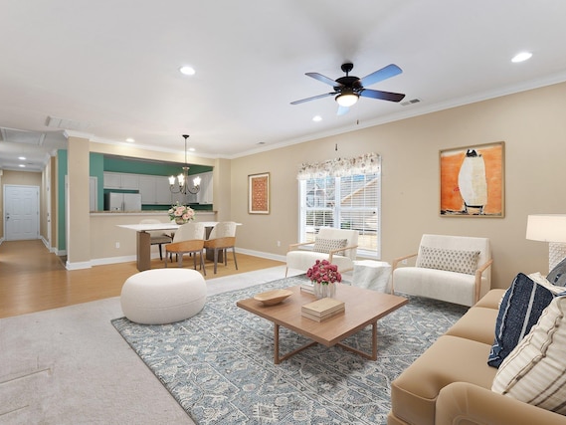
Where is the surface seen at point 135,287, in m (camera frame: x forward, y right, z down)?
(2.85, -1.44, 0.73)

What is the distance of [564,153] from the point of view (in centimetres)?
323

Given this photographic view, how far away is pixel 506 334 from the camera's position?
1382mm

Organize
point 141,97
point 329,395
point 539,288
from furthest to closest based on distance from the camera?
point 141,97 → point 329,395 → point 539,288

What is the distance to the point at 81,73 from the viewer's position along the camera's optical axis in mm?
3073

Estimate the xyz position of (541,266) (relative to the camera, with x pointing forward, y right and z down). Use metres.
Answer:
(3.37, 2.93, 0.61)

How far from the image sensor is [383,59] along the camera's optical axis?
2846 mm

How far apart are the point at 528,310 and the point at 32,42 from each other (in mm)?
3984

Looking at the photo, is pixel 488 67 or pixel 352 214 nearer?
pixel 488 67

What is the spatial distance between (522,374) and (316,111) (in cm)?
399

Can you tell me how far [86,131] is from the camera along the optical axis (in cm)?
529

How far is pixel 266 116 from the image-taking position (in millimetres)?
4613

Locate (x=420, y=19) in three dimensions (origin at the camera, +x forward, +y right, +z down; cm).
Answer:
(226, 105, -148)

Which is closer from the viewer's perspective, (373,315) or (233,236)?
(373,315)

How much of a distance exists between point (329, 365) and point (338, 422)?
57 centimetres

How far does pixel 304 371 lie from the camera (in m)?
2.08

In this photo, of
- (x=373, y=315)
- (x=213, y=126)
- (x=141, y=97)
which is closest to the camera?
(x=373, y=315)

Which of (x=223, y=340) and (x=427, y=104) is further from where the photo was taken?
(x=427, y=104)

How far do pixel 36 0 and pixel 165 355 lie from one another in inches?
108

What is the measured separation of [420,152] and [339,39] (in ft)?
7.98

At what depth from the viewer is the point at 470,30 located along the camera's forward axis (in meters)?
2.41

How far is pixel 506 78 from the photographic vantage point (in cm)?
329

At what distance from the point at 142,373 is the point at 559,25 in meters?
4.12
